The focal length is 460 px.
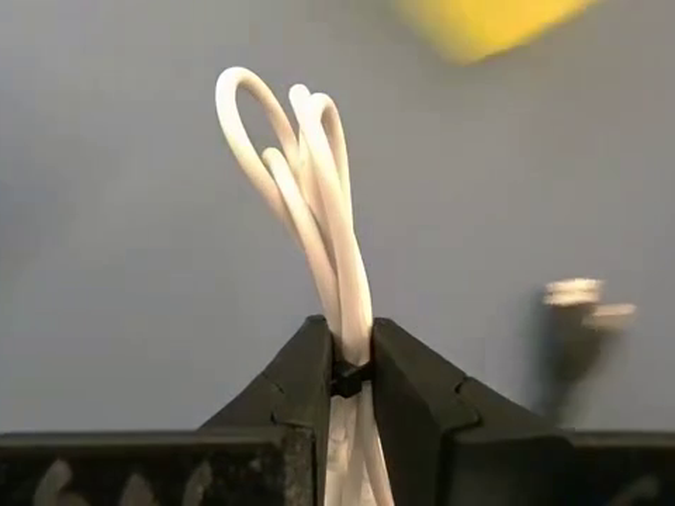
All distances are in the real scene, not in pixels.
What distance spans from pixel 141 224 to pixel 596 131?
28.5cm

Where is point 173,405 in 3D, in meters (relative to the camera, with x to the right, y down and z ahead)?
(-0.079, 0.073, 0.213)

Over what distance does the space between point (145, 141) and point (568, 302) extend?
0.261 m

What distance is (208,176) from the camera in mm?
225

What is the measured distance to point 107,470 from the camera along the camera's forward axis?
0.034 metres

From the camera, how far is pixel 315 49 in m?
0.247

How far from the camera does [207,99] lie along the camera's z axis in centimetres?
22.7

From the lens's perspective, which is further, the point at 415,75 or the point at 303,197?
the point at 415,75

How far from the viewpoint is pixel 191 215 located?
0.221m

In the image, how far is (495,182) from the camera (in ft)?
0.911

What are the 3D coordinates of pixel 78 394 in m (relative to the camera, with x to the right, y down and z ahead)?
(-0.119, 0.065, 0.200)

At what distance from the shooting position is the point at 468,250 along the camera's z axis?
26.9 cm

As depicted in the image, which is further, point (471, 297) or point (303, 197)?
point (471, 297)

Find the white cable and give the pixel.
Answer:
(304, 183)

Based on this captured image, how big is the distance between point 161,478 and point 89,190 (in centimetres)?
20.6

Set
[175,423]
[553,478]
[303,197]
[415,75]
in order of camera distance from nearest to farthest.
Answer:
1. [553,478]
2. [303,197]
3. [175,423]
4. [415,75]

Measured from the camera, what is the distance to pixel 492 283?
0.895 feet

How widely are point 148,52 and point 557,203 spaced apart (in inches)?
9.85
